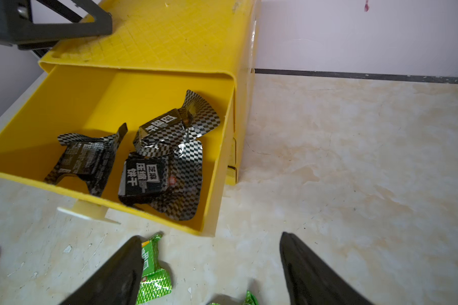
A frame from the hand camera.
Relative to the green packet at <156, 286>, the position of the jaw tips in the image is higher.
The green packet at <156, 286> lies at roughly 24.4cm from the camera.
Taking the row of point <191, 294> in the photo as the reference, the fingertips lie above it.
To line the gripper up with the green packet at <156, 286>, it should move 8.1cm to the left and 18.8cm down.
